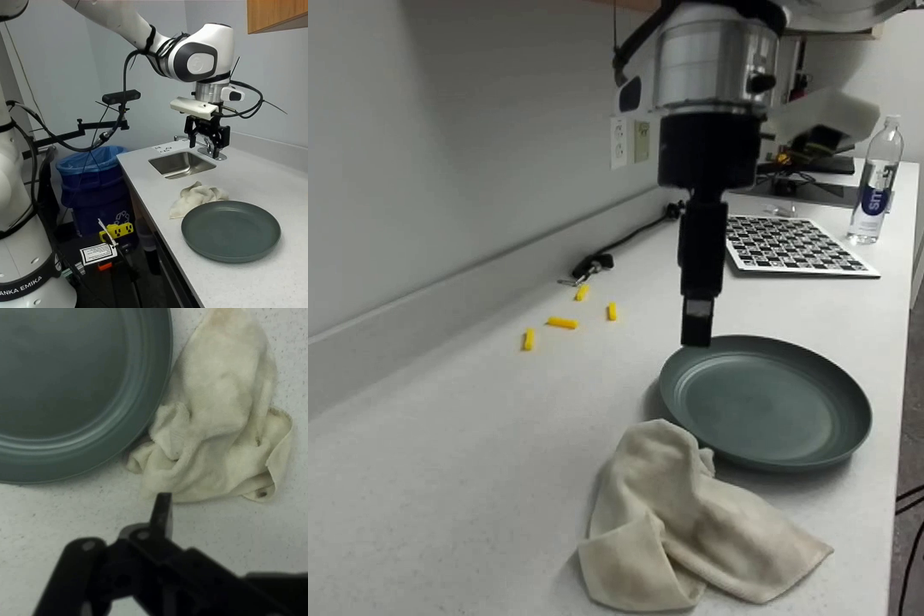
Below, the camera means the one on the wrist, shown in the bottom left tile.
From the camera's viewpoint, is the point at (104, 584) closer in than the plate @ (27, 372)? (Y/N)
Y.
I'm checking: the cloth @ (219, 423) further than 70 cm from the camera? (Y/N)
N.
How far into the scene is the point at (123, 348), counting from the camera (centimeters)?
30.2 cm.
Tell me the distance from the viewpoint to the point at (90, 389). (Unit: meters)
0.310 m.
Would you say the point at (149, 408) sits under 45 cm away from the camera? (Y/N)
Y.
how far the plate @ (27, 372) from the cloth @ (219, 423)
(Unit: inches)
7.1 in.
